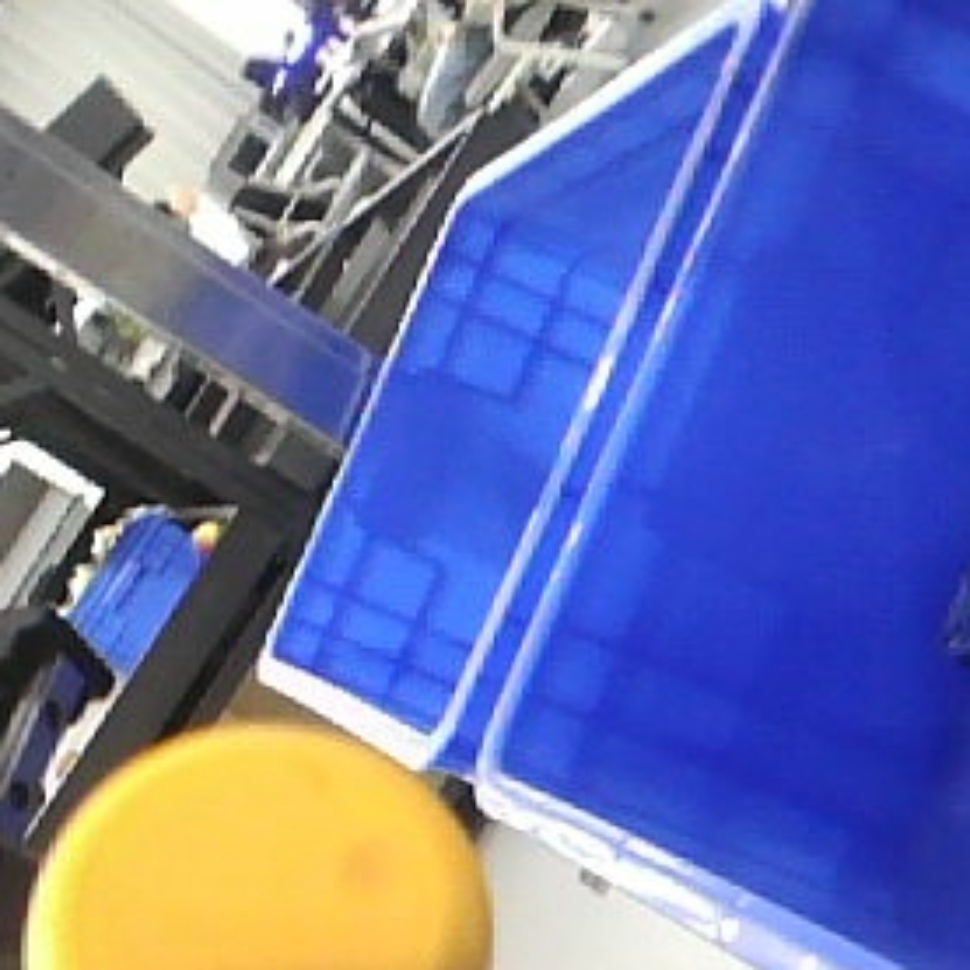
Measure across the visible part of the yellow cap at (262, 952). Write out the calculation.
Real size ≈ 3.7 cm
Edges: (26, 952), (488, 952)
Size in the image = 488 - 26 = 462 px
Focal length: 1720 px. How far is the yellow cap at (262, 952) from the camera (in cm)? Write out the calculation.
Distance from the camera = focal length × real size / size in the image = 1720 × 3.7 / 462 = 13.8 cm
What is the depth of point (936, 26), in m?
0.59
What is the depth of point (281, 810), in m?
0.14
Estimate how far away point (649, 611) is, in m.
0.60
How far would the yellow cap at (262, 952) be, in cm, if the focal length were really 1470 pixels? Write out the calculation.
Distance from the camera = focal length × real size / size in the image = 1470 × 3.7 / 462 = 11.8 cm
